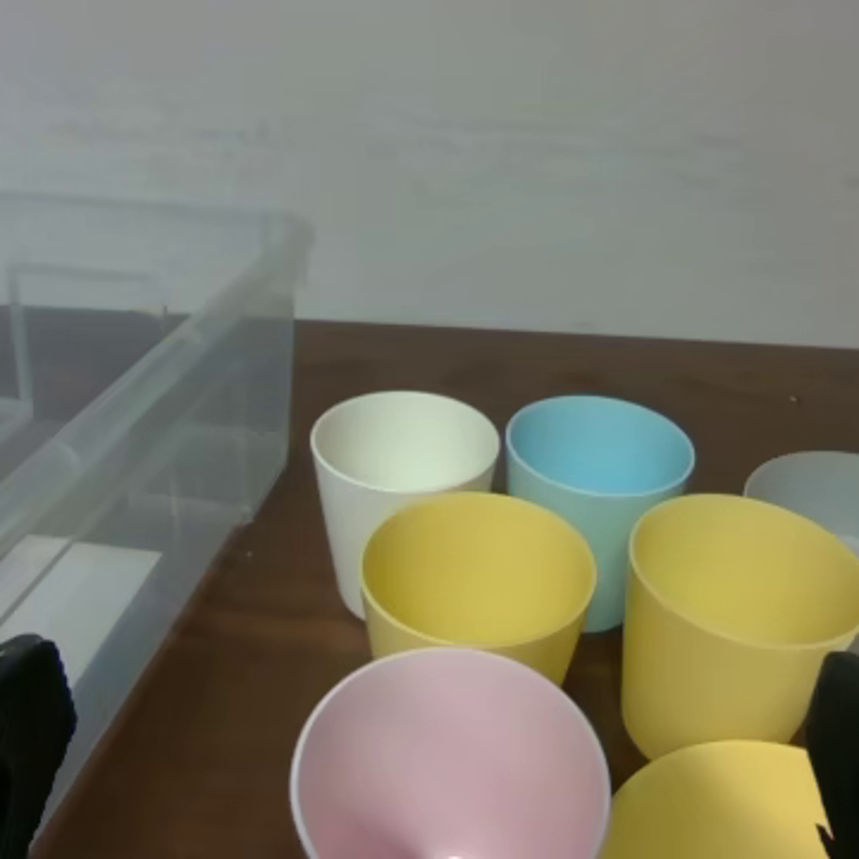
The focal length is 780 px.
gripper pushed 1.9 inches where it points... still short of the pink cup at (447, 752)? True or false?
true
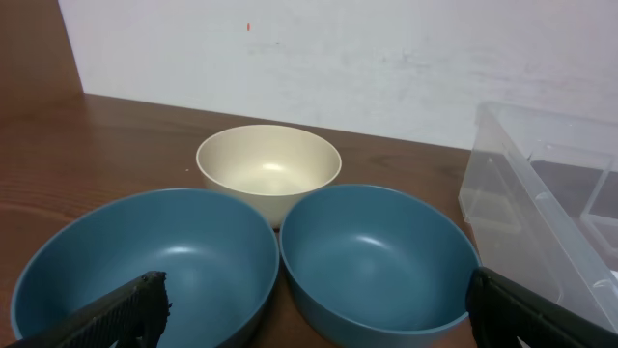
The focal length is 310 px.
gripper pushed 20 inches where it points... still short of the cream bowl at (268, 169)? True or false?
false
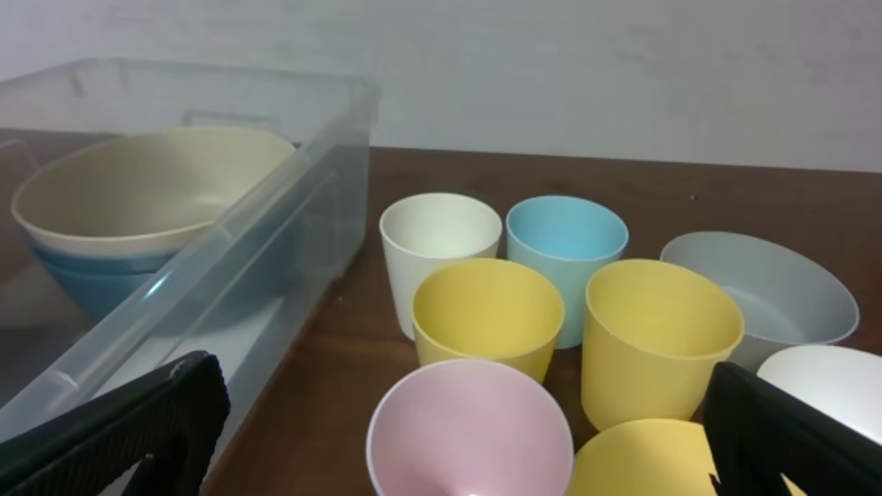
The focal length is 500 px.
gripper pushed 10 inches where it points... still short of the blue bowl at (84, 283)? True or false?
false
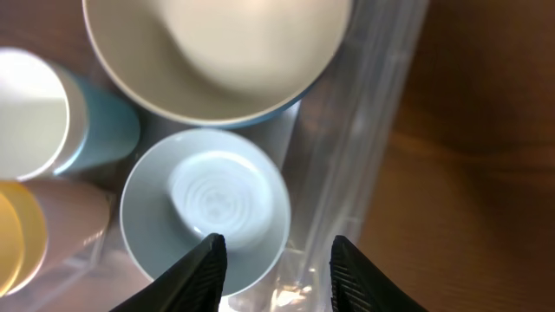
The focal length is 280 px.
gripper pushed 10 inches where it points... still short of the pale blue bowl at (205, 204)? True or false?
false
